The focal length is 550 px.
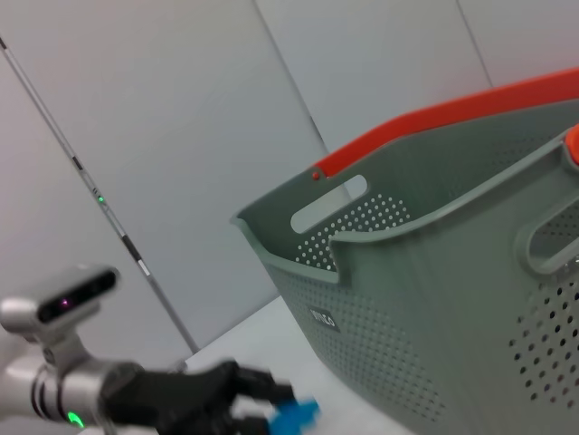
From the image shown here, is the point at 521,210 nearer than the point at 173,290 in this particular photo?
Yes

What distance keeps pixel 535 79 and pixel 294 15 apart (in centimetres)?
43.8

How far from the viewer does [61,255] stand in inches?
31.57

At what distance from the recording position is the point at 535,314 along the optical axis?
0.341 metres

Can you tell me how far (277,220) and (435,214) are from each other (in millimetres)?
349

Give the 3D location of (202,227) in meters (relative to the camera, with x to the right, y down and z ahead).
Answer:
(-0.149, 0.014, 0.874)

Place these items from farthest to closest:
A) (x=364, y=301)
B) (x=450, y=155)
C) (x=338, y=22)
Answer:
(x=338, y=22), (x=450, y=155), (x=364, y=301)

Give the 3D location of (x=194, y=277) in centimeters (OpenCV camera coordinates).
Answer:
(-16.0, 9.4, 87.6)

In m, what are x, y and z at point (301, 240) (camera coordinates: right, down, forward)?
(0.008, 0.026, 0.654)

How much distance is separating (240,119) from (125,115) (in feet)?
0.580

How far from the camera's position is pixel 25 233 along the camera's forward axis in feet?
2.566

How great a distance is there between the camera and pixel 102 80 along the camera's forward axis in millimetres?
806

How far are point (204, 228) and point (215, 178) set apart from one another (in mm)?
83

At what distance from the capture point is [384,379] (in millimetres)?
431

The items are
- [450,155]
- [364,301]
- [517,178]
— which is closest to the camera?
[517,178]

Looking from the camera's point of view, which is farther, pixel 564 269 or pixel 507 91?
pixel 507 91

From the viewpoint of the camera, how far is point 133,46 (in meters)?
0.818

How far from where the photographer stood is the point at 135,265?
0.841 metres

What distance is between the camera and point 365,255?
1.113 ft

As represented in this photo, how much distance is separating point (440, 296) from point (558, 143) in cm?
11.1

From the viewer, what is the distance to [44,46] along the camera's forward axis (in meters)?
0.774

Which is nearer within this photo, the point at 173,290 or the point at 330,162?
the point at 330,162

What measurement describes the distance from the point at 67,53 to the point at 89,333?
40.6 cm
